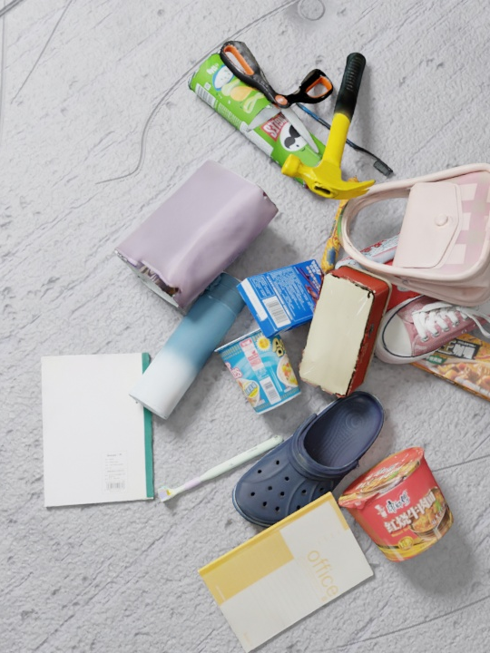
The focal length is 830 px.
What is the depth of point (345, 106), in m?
1.198
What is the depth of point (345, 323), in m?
1.113
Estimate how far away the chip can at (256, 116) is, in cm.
124.4
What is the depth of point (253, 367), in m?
1.123
